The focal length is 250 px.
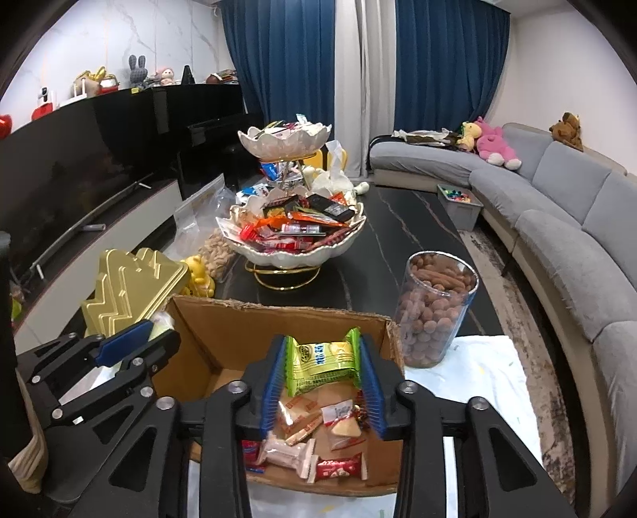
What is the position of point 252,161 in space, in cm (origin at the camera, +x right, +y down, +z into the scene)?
(-66.0, -105.8, 207.8)

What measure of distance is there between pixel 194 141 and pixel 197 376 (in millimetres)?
1543

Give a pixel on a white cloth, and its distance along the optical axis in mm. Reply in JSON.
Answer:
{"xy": [489, 382], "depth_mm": 281}

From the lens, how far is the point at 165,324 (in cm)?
15.3

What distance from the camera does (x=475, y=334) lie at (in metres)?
0.366

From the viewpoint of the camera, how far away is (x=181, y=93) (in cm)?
126.4

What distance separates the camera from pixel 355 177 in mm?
2316

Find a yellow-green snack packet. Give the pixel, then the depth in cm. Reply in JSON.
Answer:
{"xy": [325, 363], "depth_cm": 11.0}

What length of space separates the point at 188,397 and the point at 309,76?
8.472 feet

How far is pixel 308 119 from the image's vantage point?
2095 mm

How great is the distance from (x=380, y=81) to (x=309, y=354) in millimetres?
2640

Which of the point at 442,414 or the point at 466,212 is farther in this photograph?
the point at 466,212

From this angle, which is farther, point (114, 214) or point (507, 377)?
point (114, 214)

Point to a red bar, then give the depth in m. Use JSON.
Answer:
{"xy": [339, 468], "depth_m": 0.202}

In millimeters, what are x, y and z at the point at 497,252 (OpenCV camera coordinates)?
(1102, -138, 1255)

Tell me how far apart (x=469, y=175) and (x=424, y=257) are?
1.609m

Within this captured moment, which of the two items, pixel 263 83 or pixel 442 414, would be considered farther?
pixel 263 83

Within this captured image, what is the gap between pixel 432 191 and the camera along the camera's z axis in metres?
1.620

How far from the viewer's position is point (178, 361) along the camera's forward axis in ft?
0.787

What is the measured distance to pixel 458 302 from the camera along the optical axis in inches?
9.88
